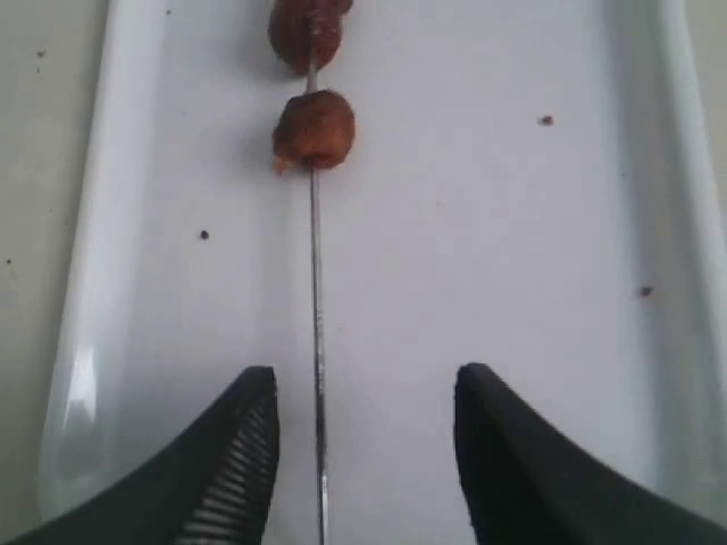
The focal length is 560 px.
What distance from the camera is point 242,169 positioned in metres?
0.192

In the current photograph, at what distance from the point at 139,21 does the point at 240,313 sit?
0.125 meters

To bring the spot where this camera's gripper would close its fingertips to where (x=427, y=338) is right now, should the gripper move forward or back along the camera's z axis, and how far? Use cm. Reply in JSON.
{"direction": "forward", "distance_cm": 4.3}

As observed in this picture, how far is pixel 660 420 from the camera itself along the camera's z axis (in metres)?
0.145

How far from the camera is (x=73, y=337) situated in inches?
7.16

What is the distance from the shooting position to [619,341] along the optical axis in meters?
0.152

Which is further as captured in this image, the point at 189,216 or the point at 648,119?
the point at 189,216

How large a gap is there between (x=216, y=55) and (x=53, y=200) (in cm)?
8.1

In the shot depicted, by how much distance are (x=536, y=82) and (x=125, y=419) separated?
0.547 ft

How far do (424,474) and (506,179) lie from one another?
0.088m

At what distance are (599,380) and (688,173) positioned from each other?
61 millimetres

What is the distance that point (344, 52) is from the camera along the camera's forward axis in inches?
7.69

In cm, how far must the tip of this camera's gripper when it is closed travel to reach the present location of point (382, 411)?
4.3

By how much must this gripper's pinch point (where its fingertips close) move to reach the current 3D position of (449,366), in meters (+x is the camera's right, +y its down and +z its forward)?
(0.023, -0.001, 0.040)

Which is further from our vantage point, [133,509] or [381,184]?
[381,184]

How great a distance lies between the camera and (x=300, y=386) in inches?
6.61

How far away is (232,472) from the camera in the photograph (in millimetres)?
85

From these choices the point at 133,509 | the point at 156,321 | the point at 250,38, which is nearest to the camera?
the point at 133,509

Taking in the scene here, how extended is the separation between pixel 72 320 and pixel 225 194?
0.064 metres

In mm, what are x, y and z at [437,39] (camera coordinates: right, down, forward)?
(25, -71, 188)

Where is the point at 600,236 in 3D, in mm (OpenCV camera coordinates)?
(68, -4, 160)

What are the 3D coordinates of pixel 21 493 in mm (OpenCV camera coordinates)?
(-109, 78, 181)

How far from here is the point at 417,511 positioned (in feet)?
0.498

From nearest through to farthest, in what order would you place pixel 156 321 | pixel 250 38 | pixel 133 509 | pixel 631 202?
1. pixel 133 509
2. pixel 631 202
3. pixel 156 321
4. pixel 250 38

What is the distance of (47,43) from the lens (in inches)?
9.18

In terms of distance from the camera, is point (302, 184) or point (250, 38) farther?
point (250, 38)

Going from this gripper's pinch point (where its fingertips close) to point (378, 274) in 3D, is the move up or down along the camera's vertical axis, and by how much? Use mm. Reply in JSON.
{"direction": "up", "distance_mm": 26}
